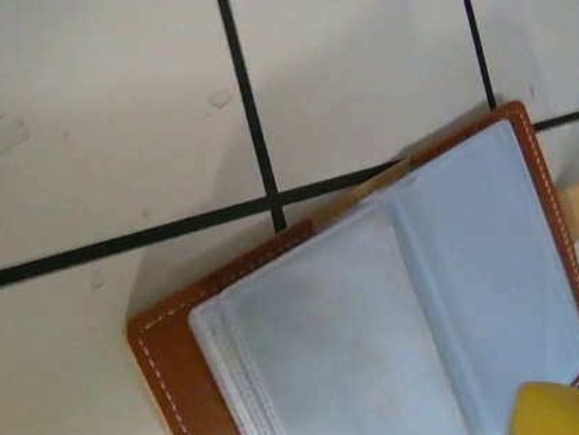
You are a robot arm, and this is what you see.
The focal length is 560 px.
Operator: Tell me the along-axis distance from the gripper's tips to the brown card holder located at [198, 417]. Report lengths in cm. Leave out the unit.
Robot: 2.7
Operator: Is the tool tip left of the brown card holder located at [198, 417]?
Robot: Nope.
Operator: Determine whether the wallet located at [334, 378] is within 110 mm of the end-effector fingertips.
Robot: Yep.
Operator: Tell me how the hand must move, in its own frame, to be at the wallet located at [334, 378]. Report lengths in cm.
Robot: right: 2.3; down: 2.9; forward: 3.8
